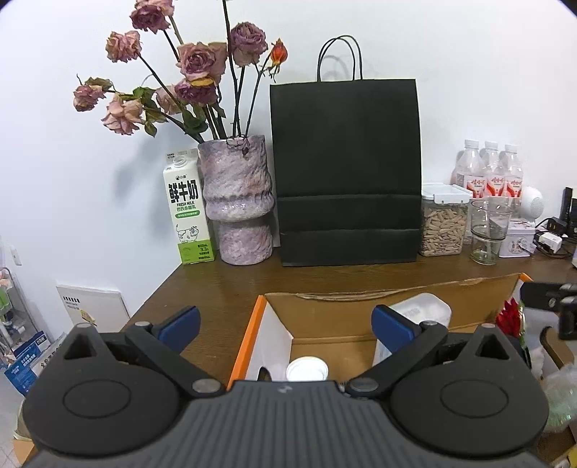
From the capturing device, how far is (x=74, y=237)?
721mm

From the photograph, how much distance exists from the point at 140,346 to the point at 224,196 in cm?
41.0

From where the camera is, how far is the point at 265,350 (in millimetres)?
237

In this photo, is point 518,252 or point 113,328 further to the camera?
point 113,328

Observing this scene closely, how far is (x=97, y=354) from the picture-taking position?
0.210 ft

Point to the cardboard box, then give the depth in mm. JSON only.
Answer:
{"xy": [325, 317], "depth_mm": 292}

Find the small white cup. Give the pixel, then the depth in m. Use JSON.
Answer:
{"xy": [307, 368], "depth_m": 0.247}

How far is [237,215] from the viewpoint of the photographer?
0.47 metres

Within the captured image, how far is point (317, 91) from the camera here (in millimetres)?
404

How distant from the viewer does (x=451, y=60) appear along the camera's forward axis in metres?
0.41

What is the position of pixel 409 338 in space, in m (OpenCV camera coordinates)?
(0.050, 0.040, 0.096)

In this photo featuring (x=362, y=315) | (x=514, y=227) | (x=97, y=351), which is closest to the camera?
(x=97, y=351)

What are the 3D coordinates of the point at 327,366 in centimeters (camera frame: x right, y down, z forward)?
(4.5, 13.6, 26.7)

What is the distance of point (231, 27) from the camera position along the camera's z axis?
1.472 ft

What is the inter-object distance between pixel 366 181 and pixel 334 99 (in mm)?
152

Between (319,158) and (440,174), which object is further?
(440,174)

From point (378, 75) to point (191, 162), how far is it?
1.394 ft

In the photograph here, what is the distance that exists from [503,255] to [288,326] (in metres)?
0.47

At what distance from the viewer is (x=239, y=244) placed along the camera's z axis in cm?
51.2
